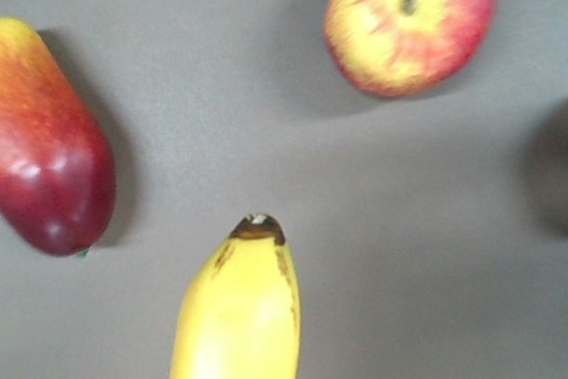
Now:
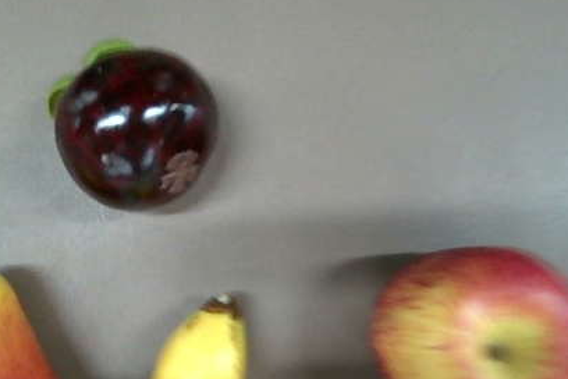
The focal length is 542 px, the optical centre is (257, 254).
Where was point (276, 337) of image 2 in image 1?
[254, 63]
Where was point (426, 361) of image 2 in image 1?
[352, 17]
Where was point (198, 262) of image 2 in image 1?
[183, 7]
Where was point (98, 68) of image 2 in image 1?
out of view
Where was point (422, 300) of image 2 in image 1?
out of view
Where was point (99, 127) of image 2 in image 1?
out of view
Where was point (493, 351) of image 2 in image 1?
[404, 0]
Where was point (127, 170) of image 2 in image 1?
out of view
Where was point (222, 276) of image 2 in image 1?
[204, 16]
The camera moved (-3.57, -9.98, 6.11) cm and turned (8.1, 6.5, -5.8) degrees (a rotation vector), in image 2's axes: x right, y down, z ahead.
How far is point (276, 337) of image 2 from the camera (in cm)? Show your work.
Match in image 1: (254, 63)
Lens distortion: small
Corrected for the turn = (254, 63) rotated by (-8.1, -6.5, 5.8) degrees = (208, 142)
Shift in y = 142 − 337 = -195 px
Pixels from centre = 142 − 254 = -112 px
Depth = (focal length × move down − pixels from centre × move ahead) / shift = (542 × (-9.98) − (-112) × 6.11) / (-195) = (-5409.16 − (-684.32)) / (-195) = -4724.84 / (-195) = 24.2 cm
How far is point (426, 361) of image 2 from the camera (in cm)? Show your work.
Match in image 1: (352, 17)
Lens distortion: small
Corrected for the turn = (352, 17) rotated by (-8.1, -6.5, 5.8) degrees = (305, 113)
Shift in y = 113 − 361 = -248 px
Pixels from centre = 113 − 254 = -141 px
Depth = (focal length × move down − pixels from centre × move ahead) / shift = (542 × (-9.98) − (-141) × 6.11) / (-248) = (-5409.16 − (-861.51)) / (-248) = -4547.65 / (-248) = 18.3 cm
